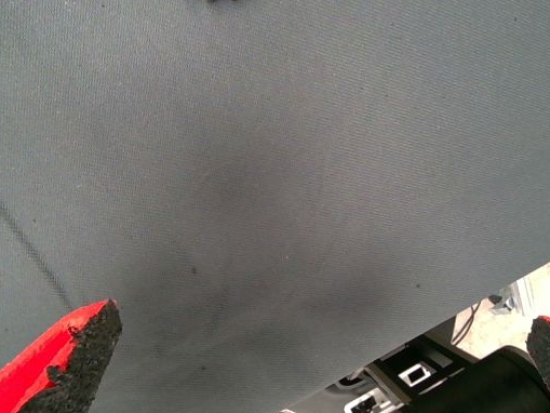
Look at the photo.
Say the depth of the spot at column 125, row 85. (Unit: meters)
0.152
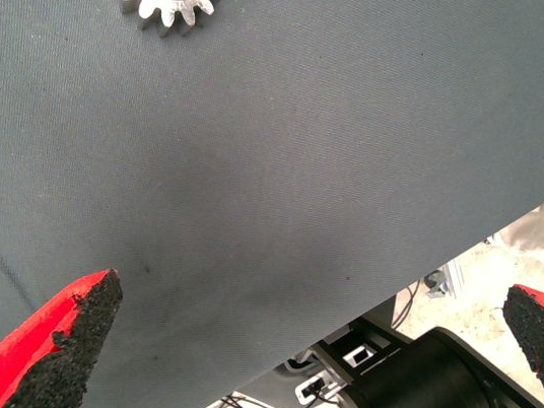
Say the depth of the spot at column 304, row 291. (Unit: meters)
0.213
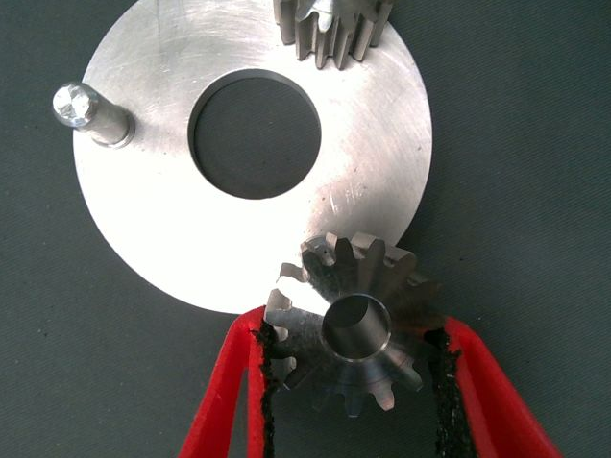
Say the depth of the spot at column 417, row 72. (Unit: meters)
0.140
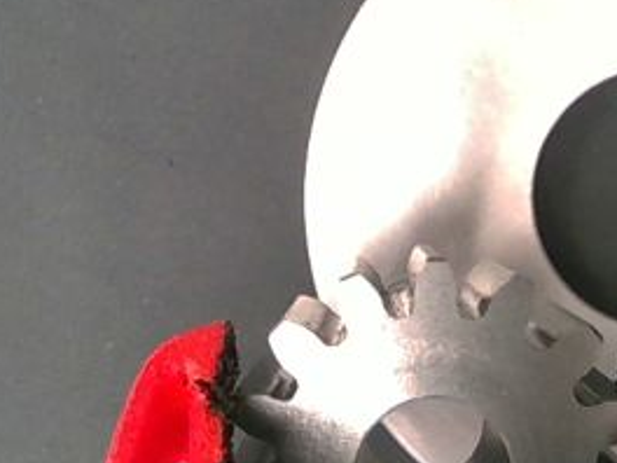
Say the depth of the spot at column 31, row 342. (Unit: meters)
0.184
